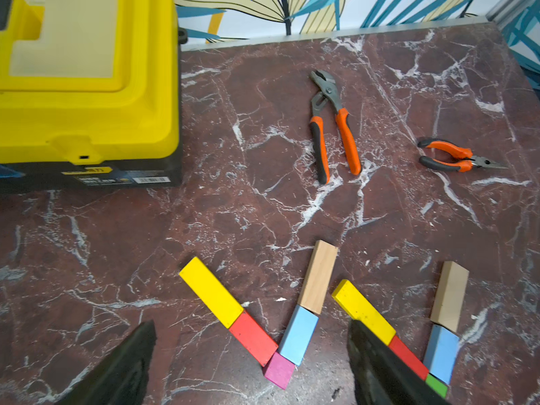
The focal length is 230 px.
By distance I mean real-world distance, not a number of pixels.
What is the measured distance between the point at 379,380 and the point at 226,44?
18.58 inches

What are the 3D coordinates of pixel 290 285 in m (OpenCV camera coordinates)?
(0.028, 0.110, 0.326)

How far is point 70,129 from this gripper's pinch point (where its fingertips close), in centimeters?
18.7

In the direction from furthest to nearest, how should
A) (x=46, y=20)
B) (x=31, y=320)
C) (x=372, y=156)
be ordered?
(x=372, y=156), (x=31, y=320), (x=46, y=20)

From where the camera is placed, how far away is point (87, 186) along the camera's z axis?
28.1 cm

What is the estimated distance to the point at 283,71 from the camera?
1.360 ft

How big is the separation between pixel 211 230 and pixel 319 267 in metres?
0.160

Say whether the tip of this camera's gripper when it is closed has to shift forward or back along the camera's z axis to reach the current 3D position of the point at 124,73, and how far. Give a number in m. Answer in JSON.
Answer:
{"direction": "forward", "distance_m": 0.065}

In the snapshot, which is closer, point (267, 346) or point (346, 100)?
point (267, 346)

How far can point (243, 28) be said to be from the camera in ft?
1.368

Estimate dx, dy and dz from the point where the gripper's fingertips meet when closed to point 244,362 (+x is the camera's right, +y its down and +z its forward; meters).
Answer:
(-0.025, 0.142, 0.195)

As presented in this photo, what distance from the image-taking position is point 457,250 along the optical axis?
0.399 m

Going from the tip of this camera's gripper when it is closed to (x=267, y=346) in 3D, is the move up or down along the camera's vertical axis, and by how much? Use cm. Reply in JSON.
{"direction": "down", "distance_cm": 11.9}

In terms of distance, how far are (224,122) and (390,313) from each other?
1.217ft

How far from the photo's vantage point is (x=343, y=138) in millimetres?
394

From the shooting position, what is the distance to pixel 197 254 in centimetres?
30.9

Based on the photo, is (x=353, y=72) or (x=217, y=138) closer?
(x=217, y=138)

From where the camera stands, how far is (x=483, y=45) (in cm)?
54.0

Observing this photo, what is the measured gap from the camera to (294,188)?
363 millimetres

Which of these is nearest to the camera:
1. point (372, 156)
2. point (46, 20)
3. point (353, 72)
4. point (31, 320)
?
point (46, 20)

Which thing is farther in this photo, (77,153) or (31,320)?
(31,320)

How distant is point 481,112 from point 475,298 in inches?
13.31

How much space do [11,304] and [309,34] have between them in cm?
62.1

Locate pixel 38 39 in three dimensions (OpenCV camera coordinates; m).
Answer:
(-0.172, -0.114, 0.153)

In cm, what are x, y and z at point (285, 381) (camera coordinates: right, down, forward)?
(1.7, 20.6, 28.2)

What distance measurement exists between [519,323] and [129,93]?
596 mm

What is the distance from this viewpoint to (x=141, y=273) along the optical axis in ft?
0.942
